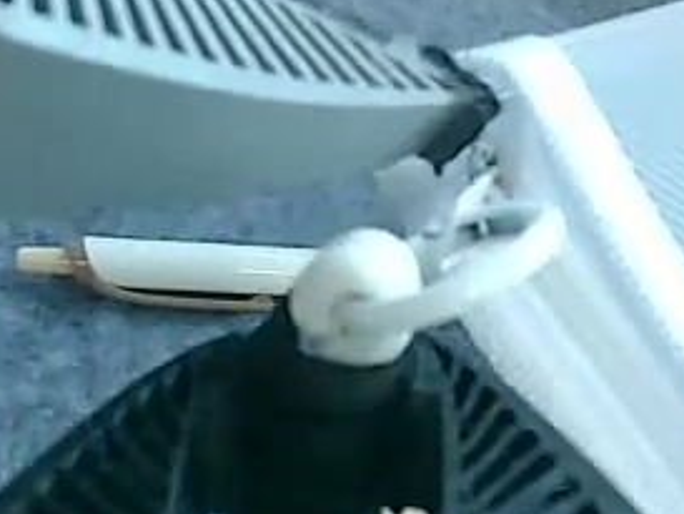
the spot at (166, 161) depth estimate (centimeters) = 10.4
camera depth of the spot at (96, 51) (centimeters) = 9.4
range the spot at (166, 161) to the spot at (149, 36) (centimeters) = 1.2
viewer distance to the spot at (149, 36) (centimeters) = 9.9
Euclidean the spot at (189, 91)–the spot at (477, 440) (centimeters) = 4.2
